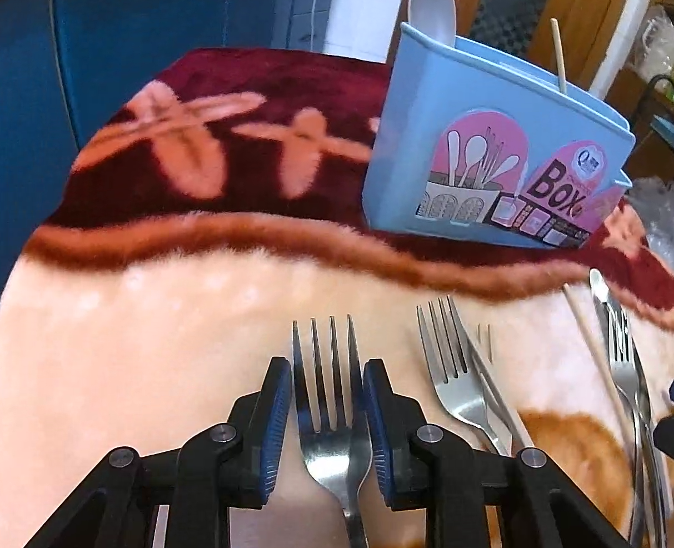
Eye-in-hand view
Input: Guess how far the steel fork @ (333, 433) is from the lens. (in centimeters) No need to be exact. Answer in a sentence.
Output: Measured from the camera, the steel fork @ (333, 433) is 11 cm away.
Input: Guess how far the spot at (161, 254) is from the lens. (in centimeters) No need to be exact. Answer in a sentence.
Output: Measured from the camera, the spot at (161, 254) is 15 cm away.
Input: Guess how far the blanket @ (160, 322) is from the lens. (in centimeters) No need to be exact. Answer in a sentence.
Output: Measured from the camera, the blanket @ (160, 322) is 13 cm away.
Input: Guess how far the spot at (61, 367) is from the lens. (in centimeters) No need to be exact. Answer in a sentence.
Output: Measured from the camera, the spot at (61, 367) is 11 cm away.
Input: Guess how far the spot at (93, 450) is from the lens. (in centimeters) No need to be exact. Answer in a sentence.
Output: Measured from the camera, the spot at (93, 450) is 9 cm away.
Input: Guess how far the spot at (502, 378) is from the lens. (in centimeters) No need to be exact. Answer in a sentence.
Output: Measured from the camera, the spot at (502, 378) is 14 cm away.
